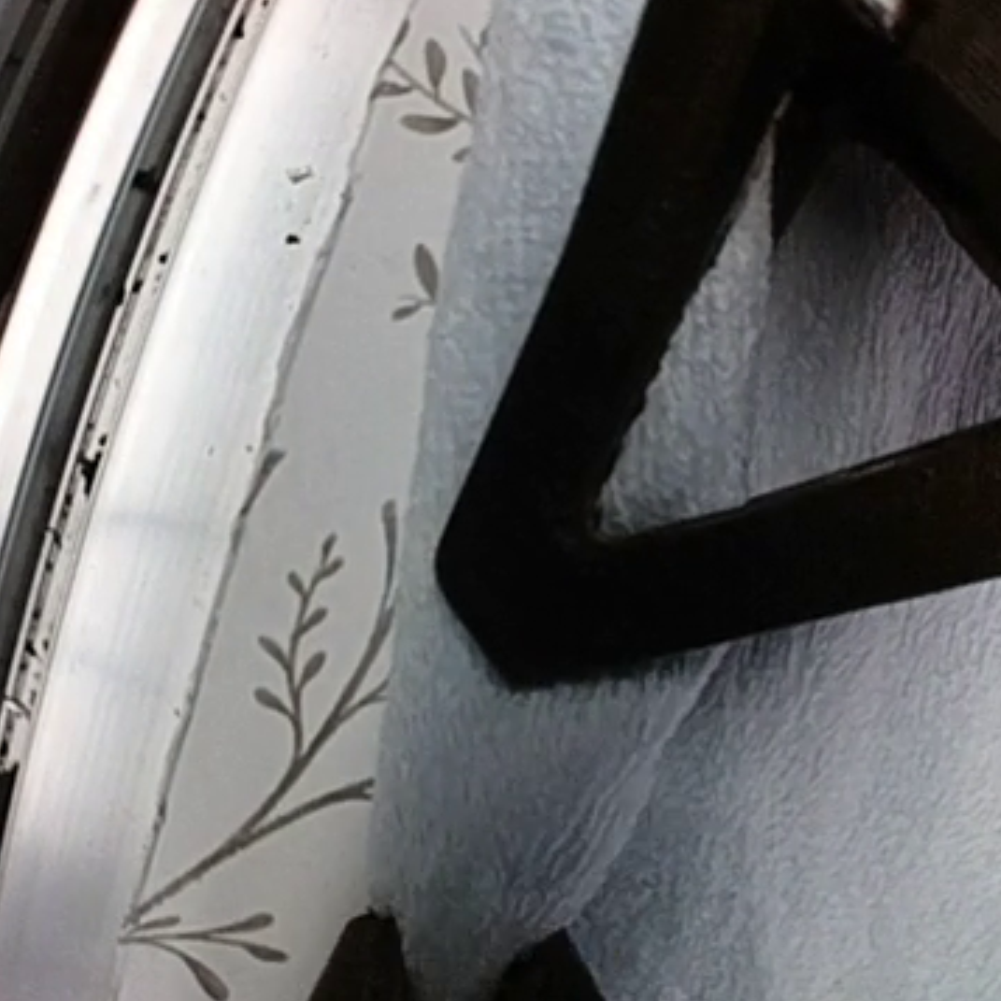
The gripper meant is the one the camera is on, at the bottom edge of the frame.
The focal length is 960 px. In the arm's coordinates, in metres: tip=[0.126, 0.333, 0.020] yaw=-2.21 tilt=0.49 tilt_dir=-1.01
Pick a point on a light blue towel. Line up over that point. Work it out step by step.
Light blue towel: pixel (968, 867)
Where the gripper would land: (429, 899)
Error right in the picture ≈ 0.076 m
Error up in the picture ≈ -0.006 m, after correcting for the viewing angle (in raw pixels, the point is above the landing spot)
Picture right, in the arm's axes = (cos(yaw), sin(yaw)) = (cos(-2.21), sin(-2.21)) = (-0.597, -0.803)
Picture up, in the arm's axes = (-sin(yaw), cos(yaw)) = (0.803, -0.597)
Move = error right · picture right + error up · picture up = 0.076 · (-0.597, -0.803) + (-0.006) · (0.803, -0.597) = (-0.050, -0.057) m
Goal = tip + move = (0.126, 0.333) + (-0.050, -0.057) = (0.076, 0.276) m
Length of the move = √((-0.050)² + (-0.057)²) = 0.076 m
Lined up before the move (within 0.02 m)? 0.076 ≥ 0.02, so no
